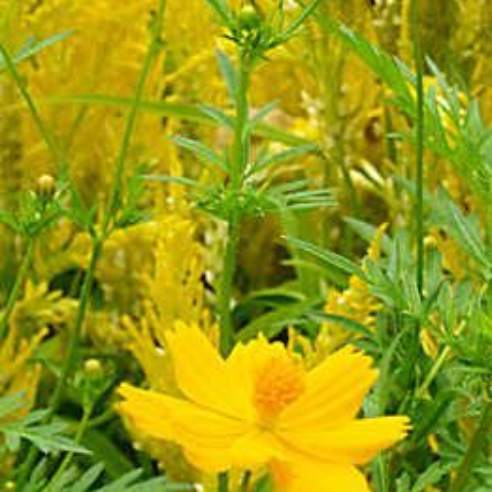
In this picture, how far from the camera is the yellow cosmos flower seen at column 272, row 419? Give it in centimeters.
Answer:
It's 54.5 cm away.
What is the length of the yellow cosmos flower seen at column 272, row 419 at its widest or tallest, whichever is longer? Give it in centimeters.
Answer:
Maybe 5.6 cm.
